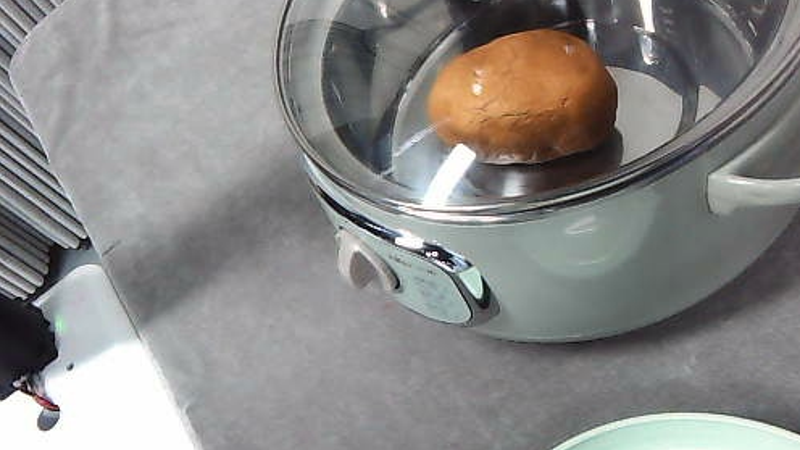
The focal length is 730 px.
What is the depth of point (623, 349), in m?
0.375
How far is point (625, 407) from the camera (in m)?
0.363
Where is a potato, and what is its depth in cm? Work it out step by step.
Pixel: (521, 94)
Edge pixels: (429, 95), (616, 95)
Apparent span = 616 - 429 = 187 px
Actual span: about 9.1 cm
Distance from the camera = focal length * actual span / apparent span = 730 * 9.1 / 187 = 35.5 cm
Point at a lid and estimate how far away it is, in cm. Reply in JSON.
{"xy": [684, 7], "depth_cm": 36.9}
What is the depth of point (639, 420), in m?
0.329
